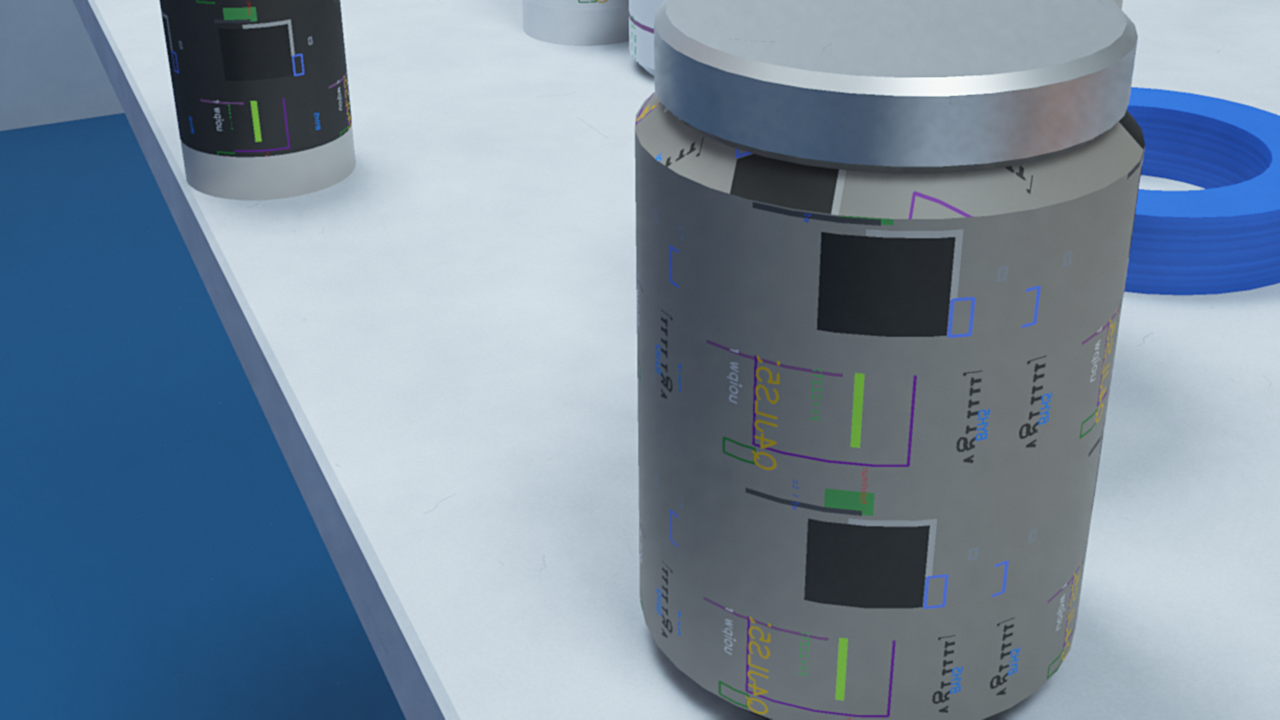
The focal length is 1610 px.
Judging by eye, point (665,244) is 26.8 cm from the camera.
From where the picture was taken, point (200,361) is about 241.6 cm away.
Of point (1058,442) and point (1243,155), the one nearer the lens is point (1058,442).
From the jar at (877,343) to point (1058,442) it is 4.2 cm.
Seen from the camera, of the jar at (877,343) and point (233,442) the further one is point (233,442).
